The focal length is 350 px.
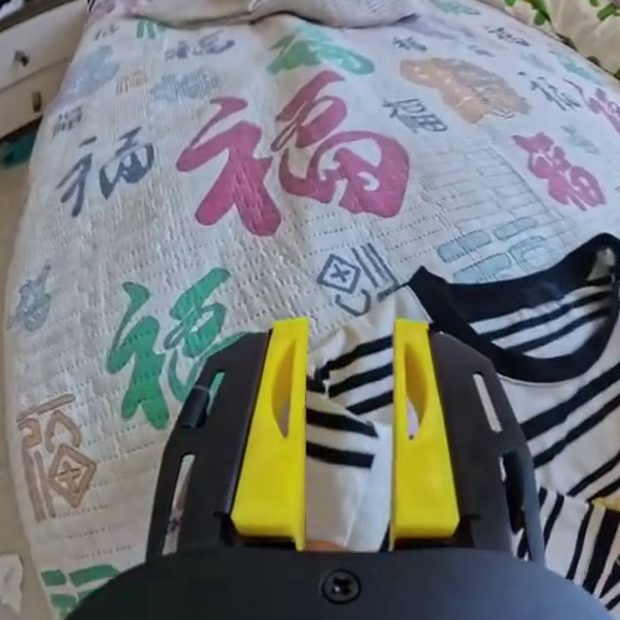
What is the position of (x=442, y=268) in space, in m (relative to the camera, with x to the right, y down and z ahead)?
(0.111, -0.036, 0.280)

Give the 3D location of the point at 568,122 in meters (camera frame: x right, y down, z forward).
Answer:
(0.437, -0.331, 0.443)

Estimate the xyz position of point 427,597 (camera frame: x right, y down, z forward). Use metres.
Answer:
(0.017, 0.045, 0.041)

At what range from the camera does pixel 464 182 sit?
334 millimetres

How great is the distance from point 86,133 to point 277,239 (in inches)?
12.92

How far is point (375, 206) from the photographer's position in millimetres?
306

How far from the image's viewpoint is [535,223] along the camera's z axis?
0.317 meters

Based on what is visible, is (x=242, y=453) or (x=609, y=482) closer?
(x=242, y=453)

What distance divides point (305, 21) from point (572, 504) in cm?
76.6

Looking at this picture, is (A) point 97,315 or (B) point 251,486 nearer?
(B) point 251,486

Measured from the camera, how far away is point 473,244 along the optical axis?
294 millimetres

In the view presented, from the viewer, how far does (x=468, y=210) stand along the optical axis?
315 mm

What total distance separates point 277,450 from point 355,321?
180 millimetres

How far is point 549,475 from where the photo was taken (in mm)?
202

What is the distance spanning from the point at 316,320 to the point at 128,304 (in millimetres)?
151

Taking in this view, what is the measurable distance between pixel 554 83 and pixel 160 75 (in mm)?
751

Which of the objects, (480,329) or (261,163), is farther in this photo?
(261,163)

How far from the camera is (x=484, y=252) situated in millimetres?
291

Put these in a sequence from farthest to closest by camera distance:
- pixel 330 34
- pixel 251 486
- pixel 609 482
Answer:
pixel 330 34
pixel 609 482
pixel 251 486

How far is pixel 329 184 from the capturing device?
0.308 m

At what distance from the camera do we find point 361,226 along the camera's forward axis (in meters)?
0.294

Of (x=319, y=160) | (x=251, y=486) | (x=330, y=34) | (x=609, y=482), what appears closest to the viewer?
(x=251, y=486)

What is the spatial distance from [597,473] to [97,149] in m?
0.605
